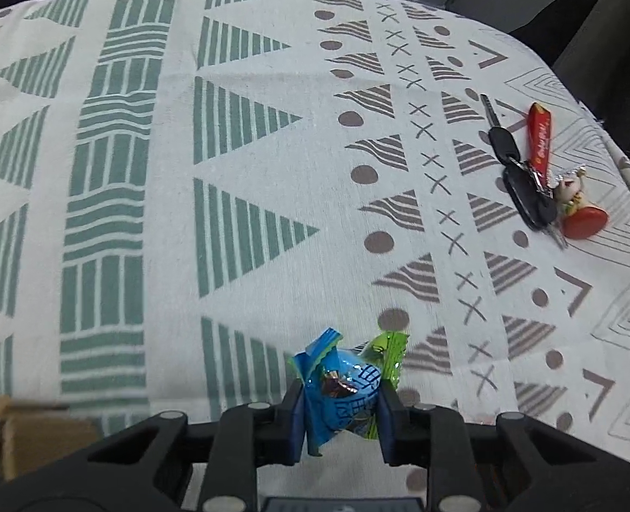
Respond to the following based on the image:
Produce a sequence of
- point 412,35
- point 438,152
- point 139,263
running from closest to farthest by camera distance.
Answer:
point 139,263
point 438,152
point 412,35

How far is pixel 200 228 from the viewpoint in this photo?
221mm

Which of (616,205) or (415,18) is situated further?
(415,18)

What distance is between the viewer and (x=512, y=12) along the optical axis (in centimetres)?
95.7

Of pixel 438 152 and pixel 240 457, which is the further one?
pixel 438 152

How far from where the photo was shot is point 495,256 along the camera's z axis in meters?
0.264

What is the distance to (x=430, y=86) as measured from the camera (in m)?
0.311

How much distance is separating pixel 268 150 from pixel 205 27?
0.139 metres

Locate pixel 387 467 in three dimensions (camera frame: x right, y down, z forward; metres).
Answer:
(0.038, 0.113, 0.193)

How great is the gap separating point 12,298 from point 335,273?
192 mm

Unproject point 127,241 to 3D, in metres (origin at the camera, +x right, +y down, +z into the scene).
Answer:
(-0.105, -0.010, 0.209)

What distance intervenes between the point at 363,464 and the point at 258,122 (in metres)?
0.219

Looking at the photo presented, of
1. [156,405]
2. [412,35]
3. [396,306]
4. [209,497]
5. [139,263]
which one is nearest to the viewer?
[209,497]

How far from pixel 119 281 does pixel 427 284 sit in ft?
0.592

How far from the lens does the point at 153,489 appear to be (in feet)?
0.194

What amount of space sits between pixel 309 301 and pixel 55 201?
0.169 meters

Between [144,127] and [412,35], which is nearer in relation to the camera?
[144,127]

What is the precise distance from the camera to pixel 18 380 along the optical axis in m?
0.165

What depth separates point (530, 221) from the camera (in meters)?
0.285

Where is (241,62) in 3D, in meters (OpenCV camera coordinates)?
(-0.057, -0.146, 0.275)

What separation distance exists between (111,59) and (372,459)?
0.330 meters

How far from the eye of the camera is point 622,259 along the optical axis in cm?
28.0

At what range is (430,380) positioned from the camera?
219 mm
